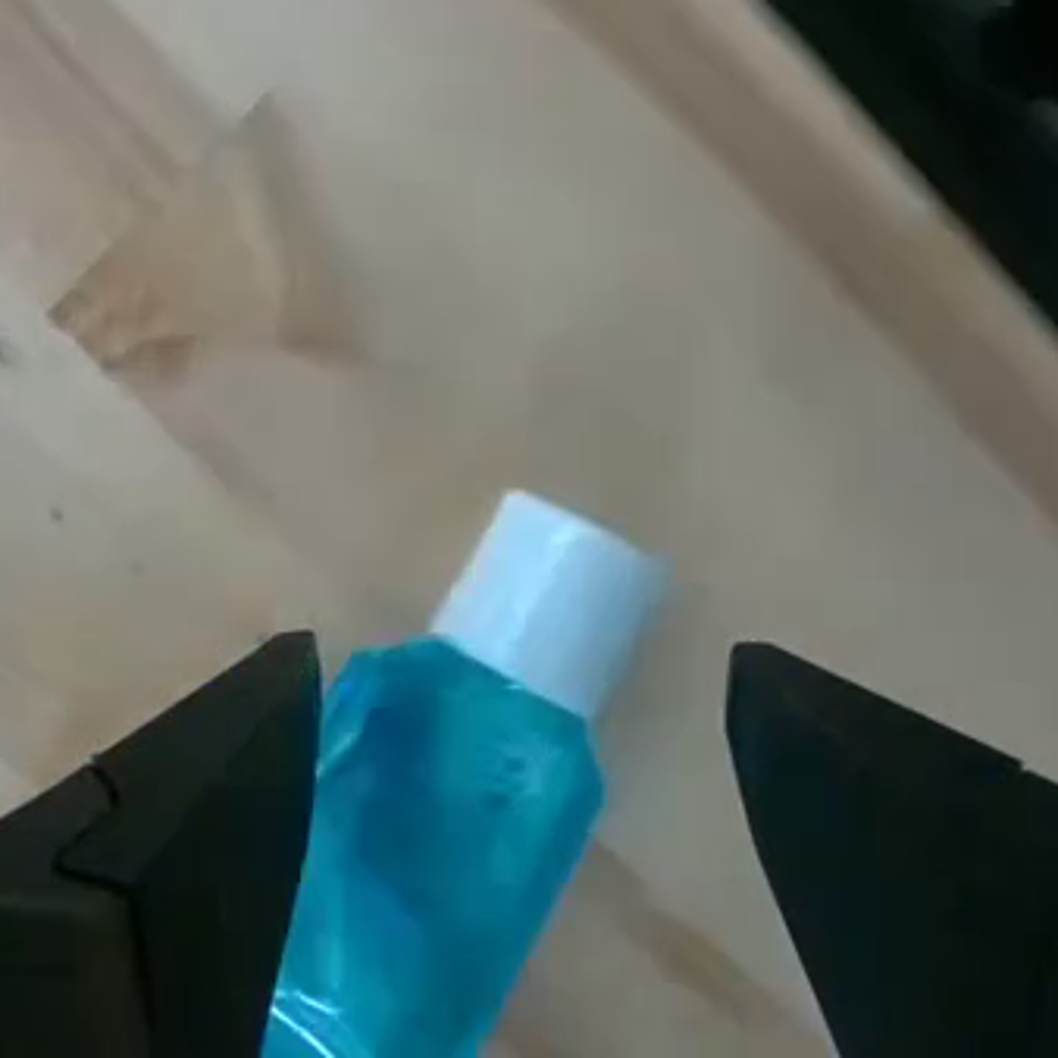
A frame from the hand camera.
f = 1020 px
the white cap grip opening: 2.4 centimeters
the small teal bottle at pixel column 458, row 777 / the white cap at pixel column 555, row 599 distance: 2.5 centimeters
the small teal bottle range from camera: 11.9 centimeters
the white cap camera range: 12.8 centimeters
